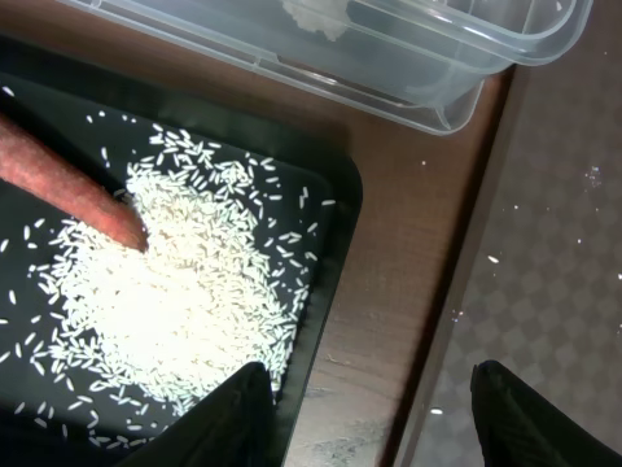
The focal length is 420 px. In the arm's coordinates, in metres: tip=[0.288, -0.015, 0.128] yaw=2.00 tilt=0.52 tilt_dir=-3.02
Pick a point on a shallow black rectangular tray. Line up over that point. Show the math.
Shallow black rectangular tray: pixel (64, 90)
Where the gripper would land: (323, 306)
Error right in the picture ≈ -0.132 m
Error up in the picture ≈ 0.109 m
Picture right, in the arm's axes = (cos(yaw), sin(yaw)) = (cos(2.00), sin(2.00)) = (-0.416, 0.909)
Picture up, in the arm's axes = (-sin(yaw), cos(yaw)) = (-0.909, -0.416)
Move = error right × picture right + error up × picture up = -0.132 × (-0.416, 0.909) + 0.109 × (-0.909, -0.416) = (-0.044, -0.165) m
New position = tip + move = (0.288, -0.015) + (-0.044, -0.165) = (0.244, -0.180) m
Length of the move = √((-0.044)² + (-0.165)²) = 0.171 m
Lined up already (within 0.02 m)? 0.171 ≥ 0.02, so no
